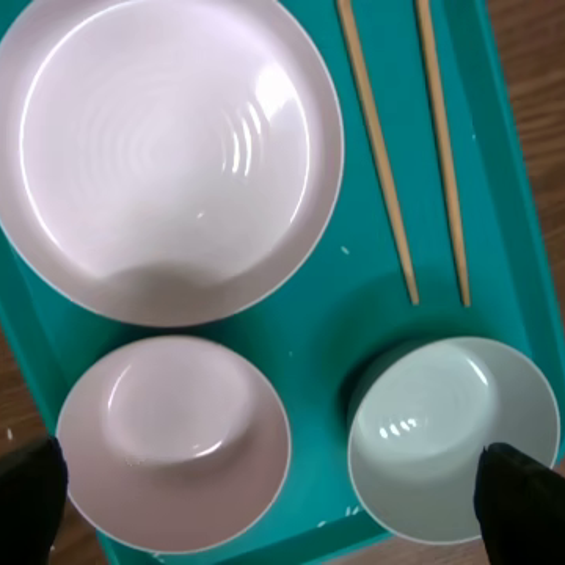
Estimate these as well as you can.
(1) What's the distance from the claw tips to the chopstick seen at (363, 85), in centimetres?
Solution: The gap is 23.7 centimetres.
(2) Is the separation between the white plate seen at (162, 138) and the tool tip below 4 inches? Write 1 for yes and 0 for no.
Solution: 0
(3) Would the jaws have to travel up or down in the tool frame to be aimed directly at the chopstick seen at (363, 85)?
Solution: For pointing at the chopstick seen at (363, 85), the required vertical shift in the gripper's frame is up.
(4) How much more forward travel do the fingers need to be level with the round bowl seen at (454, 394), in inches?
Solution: 7.1 inches from the fingertips.
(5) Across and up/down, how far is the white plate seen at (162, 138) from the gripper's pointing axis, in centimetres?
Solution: You'd move 5.9 centimetres to the left and 2.2 centimetres up.
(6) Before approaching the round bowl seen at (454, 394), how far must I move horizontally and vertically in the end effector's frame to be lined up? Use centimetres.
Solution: The sideways and vertical offset from the gripper's axis to the round bowl seen at (454, 394) is 11.2 centimetres to the right and 12.7 centimetres down.
